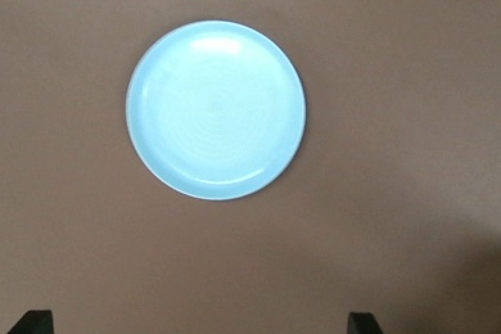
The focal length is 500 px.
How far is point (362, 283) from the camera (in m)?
0.548
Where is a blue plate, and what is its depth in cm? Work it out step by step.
Pixel: (215, 109)
Edges: (125, 110), (306, 110)
Span in pixels = 306 - 125 = 181 px
Physical span: about 19.1 cm
Depth = focal length * physical span / span in pixels = 500 * 19.1 / 181 = 52.8 cm
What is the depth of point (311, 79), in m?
0.527
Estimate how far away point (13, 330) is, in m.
0.135
